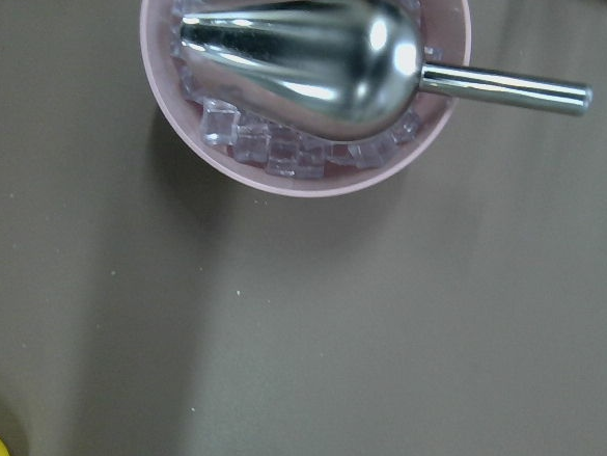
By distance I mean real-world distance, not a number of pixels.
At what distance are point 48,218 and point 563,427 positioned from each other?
456 mm

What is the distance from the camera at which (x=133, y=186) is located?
379mm

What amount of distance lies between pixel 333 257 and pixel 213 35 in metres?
0.190

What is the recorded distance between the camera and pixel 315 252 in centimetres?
38.9

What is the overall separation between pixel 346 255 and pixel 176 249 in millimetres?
135

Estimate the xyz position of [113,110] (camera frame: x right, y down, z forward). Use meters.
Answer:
(-0.148, -0.092, 0.377)

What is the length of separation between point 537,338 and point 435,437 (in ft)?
0.394

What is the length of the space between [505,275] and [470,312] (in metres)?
0.043

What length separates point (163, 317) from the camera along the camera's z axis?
0.382 metres

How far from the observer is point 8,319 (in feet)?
1.230

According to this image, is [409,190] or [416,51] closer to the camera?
[416,51]

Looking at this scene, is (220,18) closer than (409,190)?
Yes

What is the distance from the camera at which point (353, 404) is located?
1.288ft

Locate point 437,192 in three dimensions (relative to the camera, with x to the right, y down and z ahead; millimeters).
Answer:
(111, -29, 395)

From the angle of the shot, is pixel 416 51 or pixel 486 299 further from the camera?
pixel 486 299

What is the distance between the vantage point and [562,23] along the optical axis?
1.313 ft

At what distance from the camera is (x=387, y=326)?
1.291 feet

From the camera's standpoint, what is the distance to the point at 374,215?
0.392 meters

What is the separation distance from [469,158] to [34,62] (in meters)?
0.354

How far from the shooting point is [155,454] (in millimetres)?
383

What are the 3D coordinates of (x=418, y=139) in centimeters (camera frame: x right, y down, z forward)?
(7.4, -5.7, 30.6)
